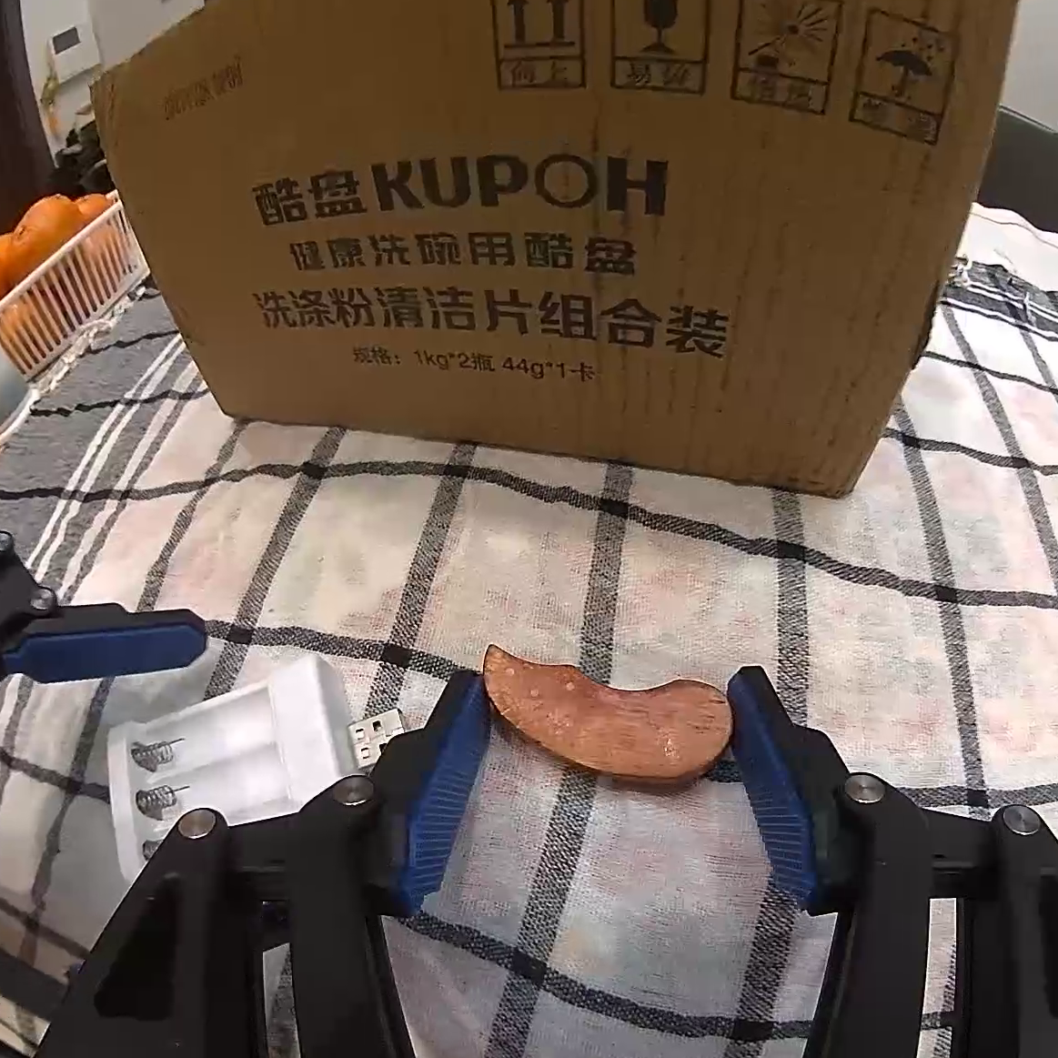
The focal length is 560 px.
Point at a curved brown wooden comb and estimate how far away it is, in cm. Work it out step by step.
Position in the image: (660, 735)
Edges: (491, 700), (728, 742)
Apparent size = √((728 - 491)² + (742 - 700)²) = 241 px
Real size ≈ 5.0 cm
Depth = focal length × real size / apparent size = 560 × 5.0 / 241 = 11.6 cm
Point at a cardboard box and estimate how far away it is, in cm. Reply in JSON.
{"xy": [599, 185], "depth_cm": 9.6}
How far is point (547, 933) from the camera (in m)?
0.10
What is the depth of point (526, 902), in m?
0.10
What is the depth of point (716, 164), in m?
0.09
